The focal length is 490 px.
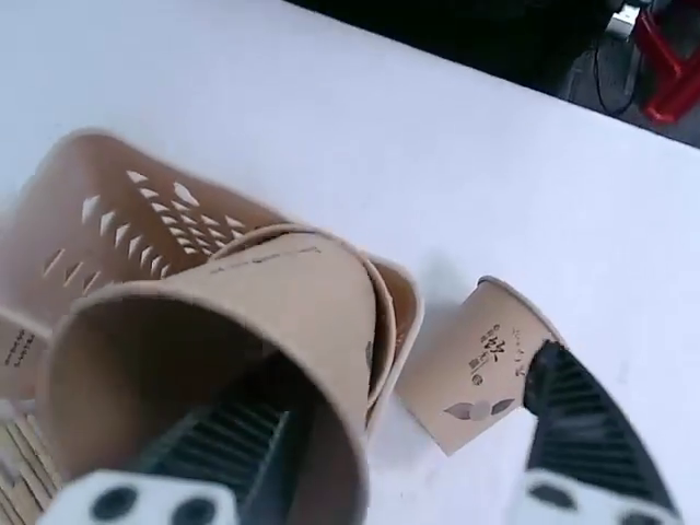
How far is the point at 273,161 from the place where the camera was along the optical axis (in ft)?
1.131

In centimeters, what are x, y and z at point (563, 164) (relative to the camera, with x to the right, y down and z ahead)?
(15.0, -7.3, 36.6)

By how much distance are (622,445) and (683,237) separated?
334 millimetres

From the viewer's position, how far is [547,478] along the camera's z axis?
0.077 m

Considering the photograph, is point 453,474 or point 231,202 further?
point 453,474

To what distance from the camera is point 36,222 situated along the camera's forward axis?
0.600 feet

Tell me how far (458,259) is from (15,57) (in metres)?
0.345

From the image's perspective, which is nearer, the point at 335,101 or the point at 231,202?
the point at 231,202

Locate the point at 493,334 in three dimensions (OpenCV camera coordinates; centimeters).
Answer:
(7.2, 3.9, 26.7)

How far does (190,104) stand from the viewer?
0.350 metres

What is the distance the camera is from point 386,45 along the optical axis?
37.7cm

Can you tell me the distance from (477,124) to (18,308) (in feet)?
1.009

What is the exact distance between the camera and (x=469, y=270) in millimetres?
340

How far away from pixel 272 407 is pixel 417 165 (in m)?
0.280

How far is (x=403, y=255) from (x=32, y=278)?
0.708 feet

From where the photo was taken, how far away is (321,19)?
1.240 feet

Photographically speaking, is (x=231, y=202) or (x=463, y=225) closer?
(x=231, y=202)

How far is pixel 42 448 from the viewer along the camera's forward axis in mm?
290

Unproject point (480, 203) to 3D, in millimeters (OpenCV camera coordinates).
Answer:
(86, -42, 353)

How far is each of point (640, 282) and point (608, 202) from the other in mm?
61

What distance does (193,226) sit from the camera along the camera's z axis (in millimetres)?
242
